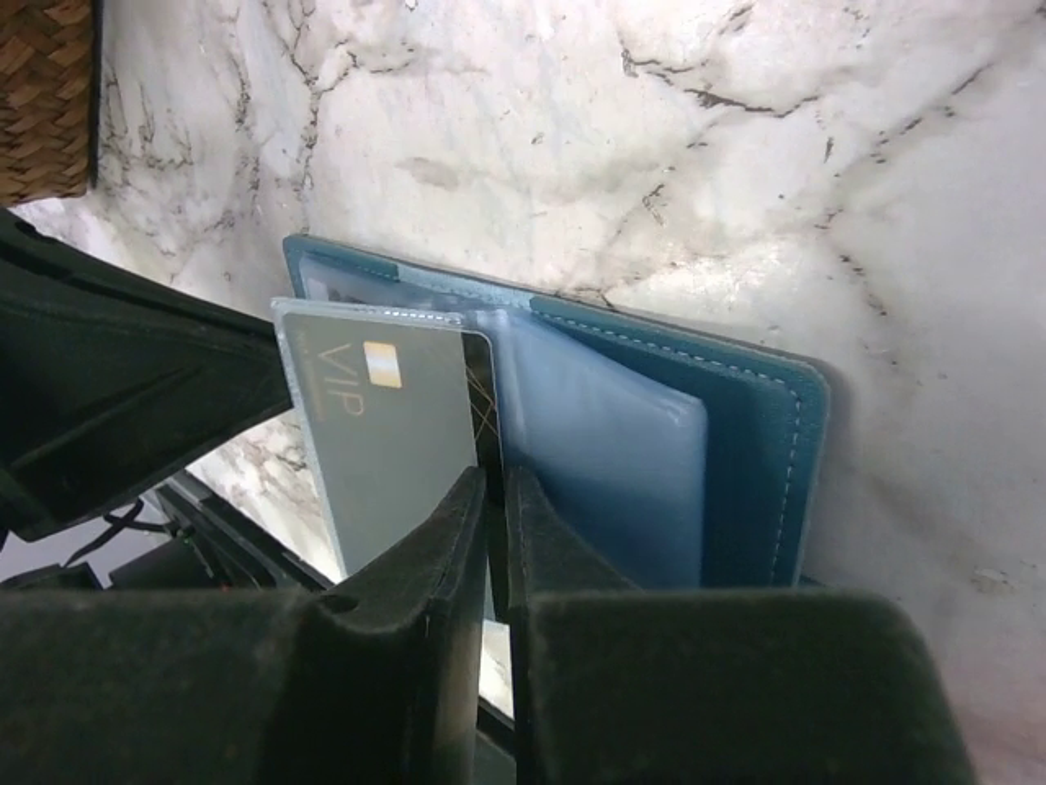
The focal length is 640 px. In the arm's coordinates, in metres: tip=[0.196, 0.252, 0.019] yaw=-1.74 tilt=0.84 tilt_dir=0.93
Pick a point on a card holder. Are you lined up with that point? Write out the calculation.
Card holder: at (764, 399)
Going straight down, the gripper lands at: (525, 466)
Error right in the picture ≈ 0.055 m
Error up in the picture ≈ 0.042 m
Picture right, in the arm's axes = (cos(yaw), sin(yaw)) = (cos(-1.74), sin(-1.74)) = (-0.168, -0.986)
Picture up, in the arm's axes = (-sin(yaw), cos(yaw)) = (0.986, -0.168)
Move = error right × picture right + error up × picture up = 0.055 × (-0.168, -0.986) + 0.042 × (0.986, -0.168) = (0.032, -0.061) m
Goal = tip + move = (0.196, 0.252) + (0.032, -0.061) = (0.228, 0.191) m
Length of the move = √(0.032² + (-0.061)²) = 0.069 m
Lined up (within 0.02 m)? 0.069 ≥ 0.02, so no
